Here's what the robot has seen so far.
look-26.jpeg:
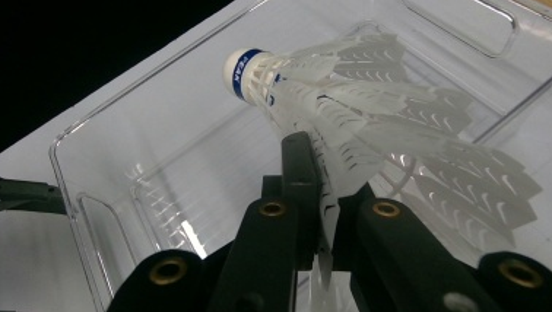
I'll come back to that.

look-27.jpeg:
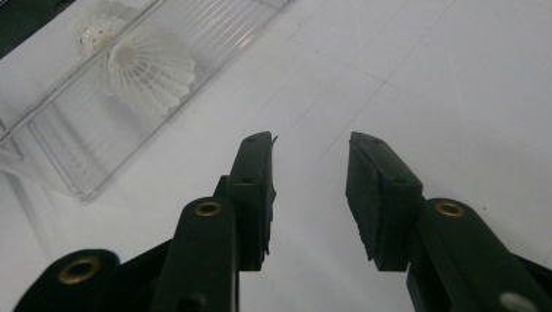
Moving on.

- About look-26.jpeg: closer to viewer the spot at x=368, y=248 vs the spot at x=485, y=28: the spot at x=368, y=248
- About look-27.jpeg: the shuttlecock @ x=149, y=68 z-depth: 265mm
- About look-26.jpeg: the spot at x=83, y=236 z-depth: 164mm
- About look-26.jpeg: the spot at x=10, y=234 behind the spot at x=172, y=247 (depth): 43mm
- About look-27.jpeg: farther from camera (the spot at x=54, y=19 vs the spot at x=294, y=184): the spot at x=54, y=19
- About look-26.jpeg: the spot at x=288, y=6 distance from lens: 313mm
